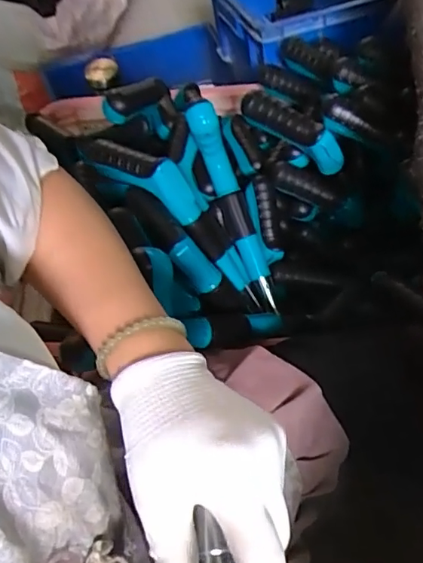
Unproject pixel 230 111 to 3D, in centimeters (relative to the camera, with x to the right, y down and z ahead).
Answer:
(3.1, -27.2, 85.6)

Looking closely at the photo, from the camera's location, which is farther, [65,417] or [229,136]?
[229,136]

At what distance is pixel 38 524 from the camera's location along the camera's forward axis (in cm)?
24.5

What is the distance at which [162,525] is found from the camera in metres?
0.259

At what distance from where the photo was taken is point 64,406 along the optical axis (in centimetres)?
27.7

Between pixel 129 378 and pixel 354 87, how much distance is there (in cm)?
53.6

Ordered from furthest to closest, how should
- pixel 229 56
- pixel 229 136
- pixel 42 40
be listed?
1. pixel 42 40
2. pixel 229 56
3. pixel 229 136

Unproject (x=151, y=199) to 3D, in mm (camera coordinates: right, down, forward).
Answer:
(-66, -90, 593)

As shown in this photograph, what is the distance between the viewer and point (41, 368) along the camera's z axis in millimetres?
265

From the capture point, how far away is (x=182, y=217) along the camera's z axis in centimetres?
59.7

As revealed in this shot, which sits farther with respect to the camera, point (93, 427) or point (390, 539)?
point (390, 539)

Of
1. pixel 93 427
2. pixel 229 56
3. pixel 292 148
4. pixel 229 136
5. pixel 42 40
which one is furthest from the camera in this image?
pixel 42 40

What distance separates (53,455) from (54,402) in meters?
0.027

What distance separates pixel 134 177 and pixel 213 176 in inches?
5.76

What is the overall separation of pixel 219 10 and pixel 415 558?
956 mm

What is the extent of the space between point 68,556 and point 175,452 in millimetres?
70

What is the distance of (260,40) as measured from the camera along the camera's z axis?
2.668ft

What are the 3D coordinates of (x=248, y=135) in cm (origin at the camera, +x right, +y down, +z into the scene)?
(5.7, -22.2, 81.3)

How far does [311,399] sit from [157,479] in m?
0.269

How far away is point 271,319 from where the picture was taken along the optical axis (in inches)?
24.74

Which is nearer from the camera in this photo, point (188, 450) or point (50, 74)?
point (188, 450)

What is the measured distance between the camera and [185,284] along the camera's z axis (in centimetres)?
58.3

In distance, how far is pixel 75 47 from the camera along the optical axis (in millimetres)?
1217
